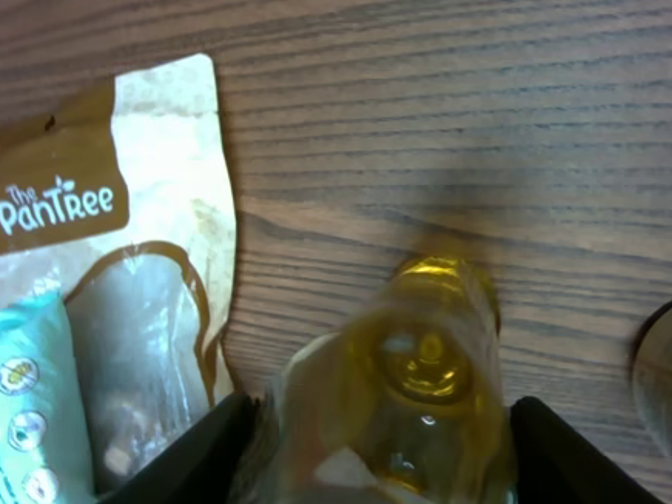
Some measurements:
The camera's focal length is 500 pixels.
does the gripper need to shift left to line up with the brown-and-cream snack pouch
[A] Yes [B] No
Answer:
[A]
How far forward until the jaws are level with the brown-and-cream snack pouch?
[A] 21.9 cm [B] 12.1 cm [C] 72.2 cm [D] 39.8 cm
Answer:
[B]
